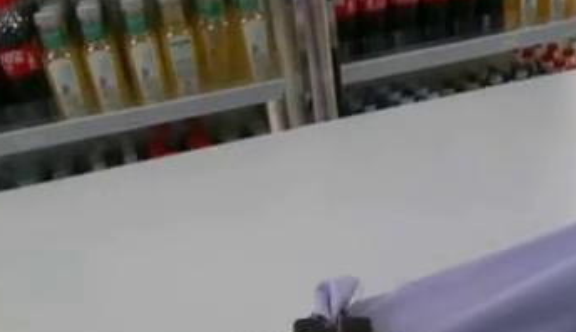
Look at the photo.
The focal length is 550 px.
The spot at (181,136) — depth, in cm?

121.8 centimetres

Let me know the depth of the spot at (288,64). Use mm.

1067 millimetres

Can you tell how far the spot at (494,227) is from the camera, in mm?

362 millimetres

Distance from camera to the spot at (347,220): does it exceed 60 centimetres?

no

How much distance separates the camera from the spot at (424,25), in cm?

117.8 centimetres

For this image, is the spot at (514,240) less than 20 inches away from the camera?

yes

